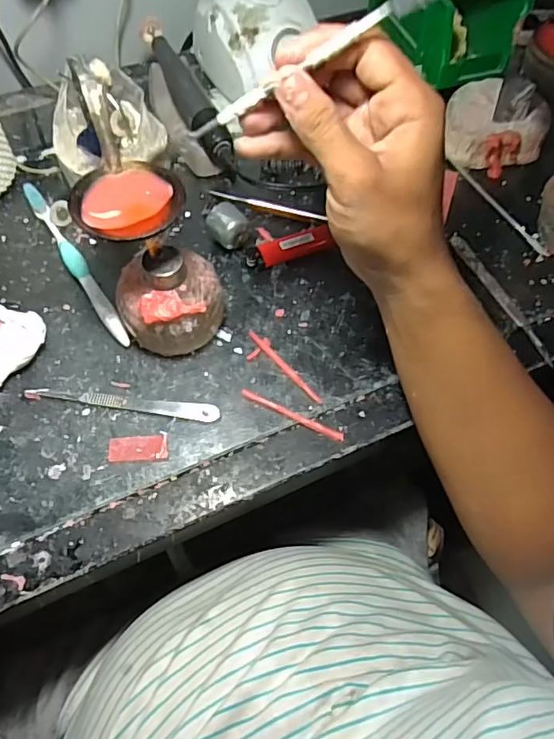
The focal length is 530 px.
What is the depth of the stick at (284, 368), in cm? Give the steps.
Edges: (249, 337), (318, 395)
Physical size across the line of sight ≈ 6.8 cm
Size in the image = √((318 - 249)² + (395 - 337)²) = 90 px
Depth = focal length × physical size / size in the image = 530 × 6.8 / 90 = 40.0 cm
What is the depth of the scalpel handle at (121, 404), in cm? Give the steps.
Edges: (23, 394), (220, 415)
Physical size across the line of sight ≈ 14.2 cm
Size in the image = √((220 - 23)² + (415 - 394)²) = 198 px
Depth = focal length × physical size / size in the image = 530 × 14.2 / 198 = 38.0 cm
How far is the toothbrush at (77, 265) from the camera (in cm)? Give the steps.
Edges: (23, 184), (129, 345)
Physical size across the line of sight ≈ 15.9 cm
Size in the image = √((129 - 23)² + (345 - 184)²) = 193 px
Depth = focal length × physical size / size in the image = 530 × 15.9 / 193 = 43.7 cm
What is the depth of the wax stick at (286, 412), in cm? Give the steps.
Edges: (241, 392), (344, 439)
Physical size across the line of sight ≈ 8.2 cm
Size in the image = √((344 - 241)² + (439 - 392)²) = 113 px
Depth = focal length × physical size / size in the image = 530 × 8.2 / 113 = 38.5 cm
